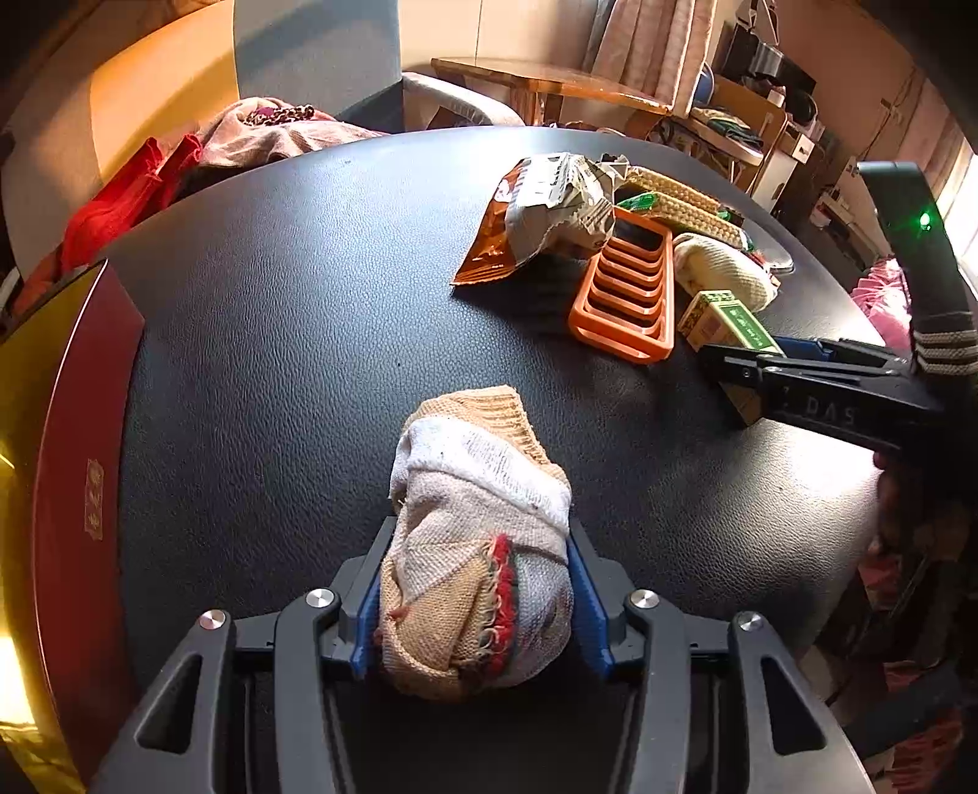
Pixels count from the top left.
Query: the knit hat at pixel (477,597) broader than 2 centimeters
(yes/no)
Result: yes
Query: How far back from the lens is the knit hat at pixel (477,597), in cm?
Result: 7.9
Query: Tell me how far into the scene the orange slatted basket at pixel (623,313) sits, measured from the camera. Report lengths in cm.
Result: 17.4
